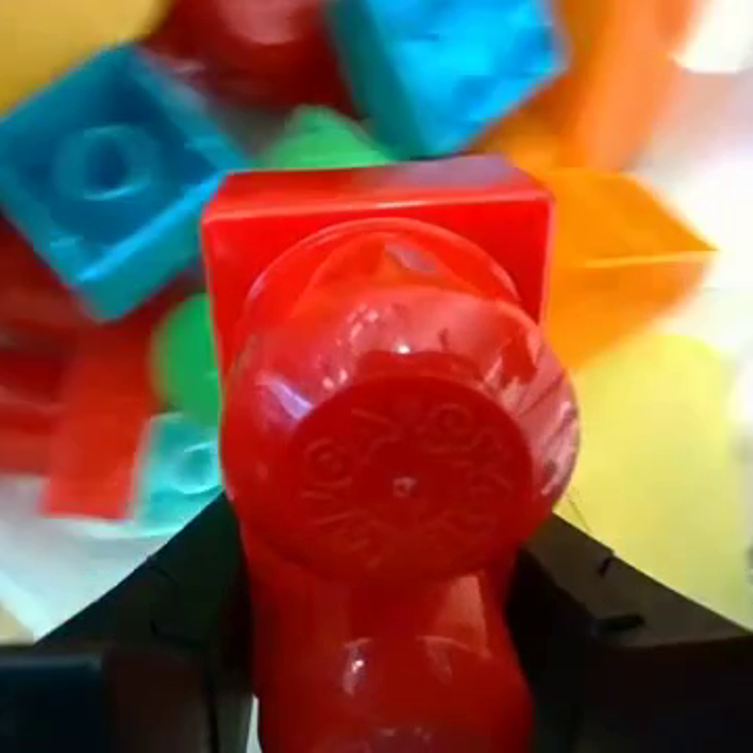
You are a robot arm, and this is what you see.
Estimate the true distance between the blue block at <101, 164> and the green block at <323, 143>.
=> 4.1 centimeters
How much is the width of the blue block at <101, 164>?
=> 3.7 centimeters
Camera distance of the blue block at <101, 164>?
=> 11.3 centimeters
